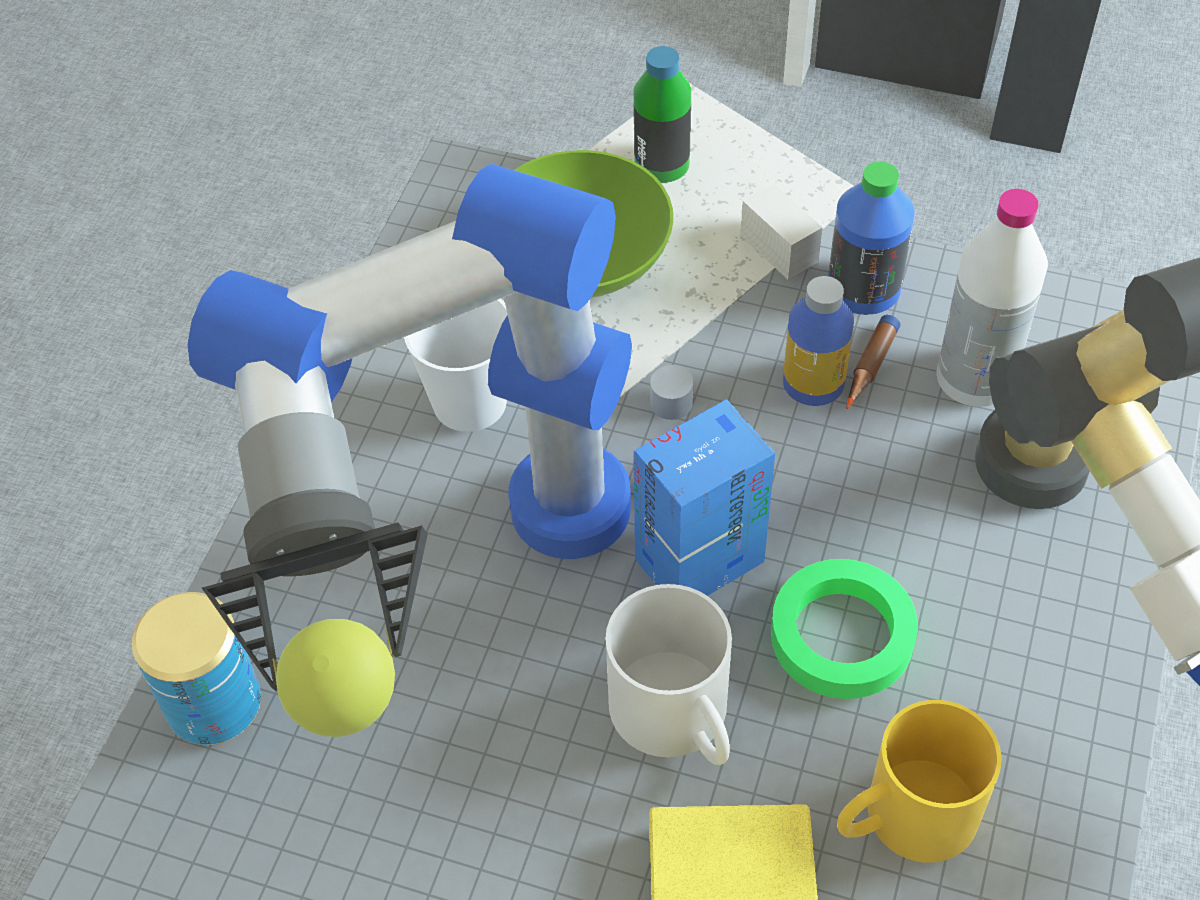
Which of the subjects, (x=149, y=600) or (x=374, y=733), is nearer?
(x=374, y=733)

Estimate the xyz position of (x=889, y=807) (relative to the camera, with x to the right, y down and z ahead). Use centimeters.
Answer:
(20.3, 25.0, 117.3)

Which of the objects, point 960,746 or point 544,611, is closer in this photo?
point 960,746

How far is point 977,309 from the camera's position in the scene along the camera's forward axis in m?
1.355

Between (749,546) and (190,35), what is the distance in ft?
7.123

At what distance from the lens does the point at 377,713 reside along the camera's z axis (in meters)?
1.002

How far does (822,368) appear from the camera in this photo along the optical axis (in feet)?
4.629

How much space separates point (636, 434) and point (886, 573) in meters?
0.253

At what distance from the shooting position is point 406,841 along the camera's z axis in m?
1.228

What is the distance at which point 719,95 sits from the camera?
9.797ft

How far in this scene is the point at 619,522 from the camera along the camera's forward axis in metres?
1.357

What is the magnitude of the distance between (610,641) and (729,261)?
471 millimetres

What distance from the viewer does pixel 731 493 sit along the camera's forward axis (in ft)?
4.077

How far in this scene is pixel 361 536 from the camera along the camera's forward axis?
1043 millimetres

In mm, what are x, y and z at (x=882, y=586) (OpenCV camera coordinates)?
(222, 107, 1317)

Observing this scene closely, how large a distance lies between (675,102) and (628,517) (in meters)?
0.409

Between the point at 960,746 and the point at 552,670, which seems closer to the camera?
the point at 960,746
